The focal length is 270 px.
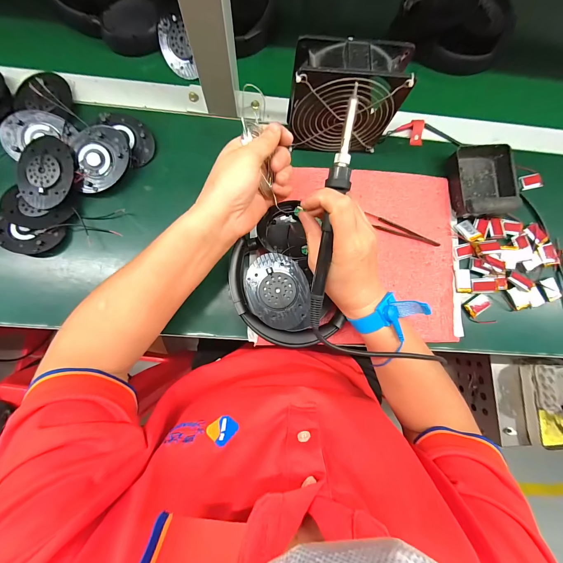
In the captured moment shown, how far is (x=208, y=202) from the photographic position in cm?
23.9

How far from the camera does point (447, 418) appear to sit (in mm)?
289

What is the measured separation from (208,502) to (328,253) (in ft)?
0.684

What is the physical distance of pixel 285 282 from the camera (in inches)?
12.15

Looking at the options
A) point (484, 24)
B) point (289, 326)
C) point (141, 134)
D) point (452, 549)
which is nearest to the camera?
point (452, 549)

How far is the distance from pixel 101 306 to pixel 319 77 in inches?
11.95

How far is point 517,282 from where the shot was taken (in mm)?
367

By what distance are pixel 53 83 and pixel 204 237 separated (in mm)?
332

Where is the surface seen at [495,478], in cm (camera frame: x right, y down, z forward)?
(18.9, 17.4, 23.9)

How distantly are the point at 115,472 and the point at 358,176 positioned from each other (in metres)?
0.397

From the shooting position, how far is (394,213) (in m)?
0.368

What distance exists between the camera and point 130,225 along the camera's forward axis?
34.4 cm

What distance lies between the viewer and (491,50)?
0.392 meters

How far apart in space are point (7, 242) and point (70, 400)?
23.0 centimetres

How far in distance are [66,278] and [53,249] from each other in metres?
0.040

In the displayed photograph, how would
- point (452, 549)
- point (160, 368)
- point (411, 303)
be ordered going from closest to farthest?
1. point (452, 549)
2. point (411, 303)
3. point (160, 368)

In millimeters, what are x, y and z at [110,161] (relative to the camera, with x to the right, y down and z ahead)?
(-210, -148, 334)

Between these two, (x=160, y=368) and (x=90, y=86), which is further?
(x=160, y=368)

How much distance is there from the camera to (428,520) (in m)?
0.190

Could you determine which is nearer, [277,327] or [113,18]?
[277,327]

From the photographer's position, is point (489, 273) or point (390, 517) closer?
point (390, 517)

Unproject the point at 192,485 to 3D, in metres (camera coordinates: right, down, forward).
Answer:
(-0.062, 0.143, 0.190)

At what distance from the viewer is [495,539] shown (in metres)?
0.190
